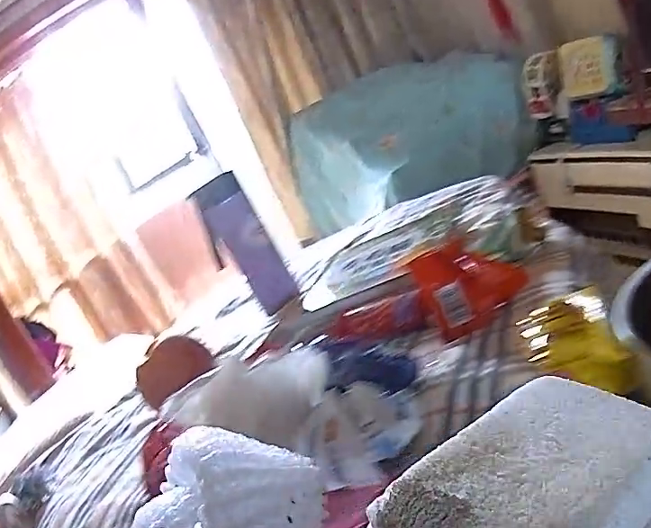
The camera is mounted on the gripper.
**Question:** Out of pixel (338, 461) and pixel (445, 86), which one is the farther away?
**Answer:** Comparing pixel (445, 86) and pixel (338, 461), the more distant object is pixel (445, 86).

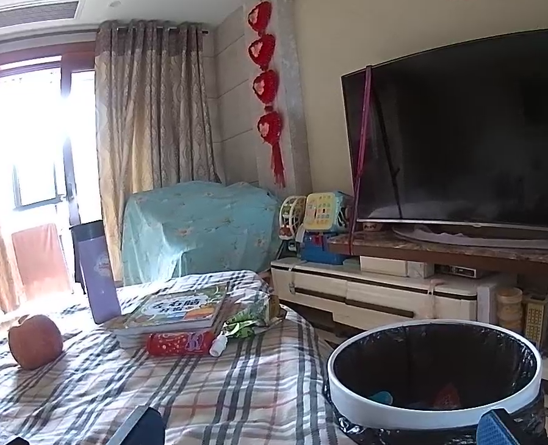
**Question:** Out of pixel (221, 60) and pixel (479, 356), which one is the farther away?
**Answer:** Comparing pixel (479, 356) and pixel (221, 60), the more distant object is pixel (221, 60).

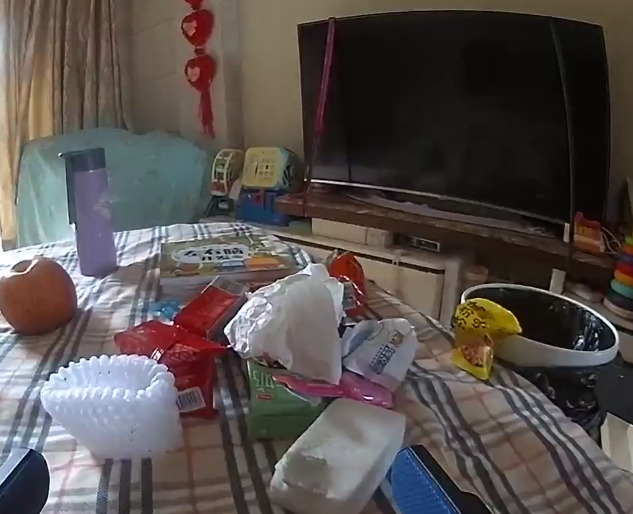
**Question:** Out of pixel (223, 401) and pixel (310, 151), which one is the farther away?
**Answer:** Comparing pixel (310, 151) and pixel (223, 401), the more distant object is pixel (310, 151).

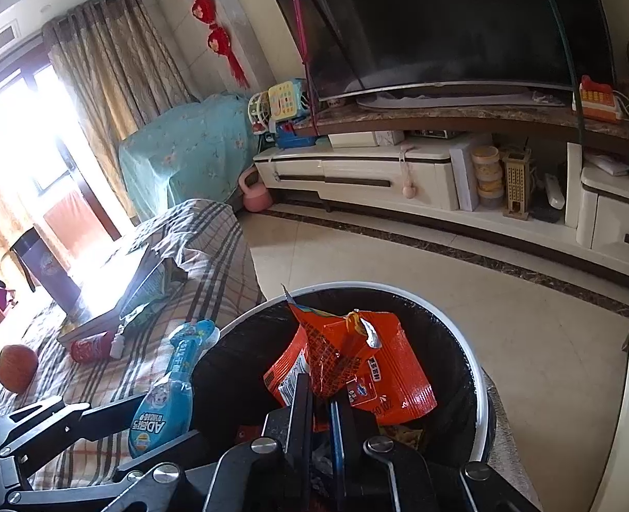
**Question:** Out of pixel (440, 352) and pixel (97, 77), which one is the farther away?
**Answer:** Comparing pixel (97, 77) and pixel (440, 352), the more distant object is pixel (97, 77).

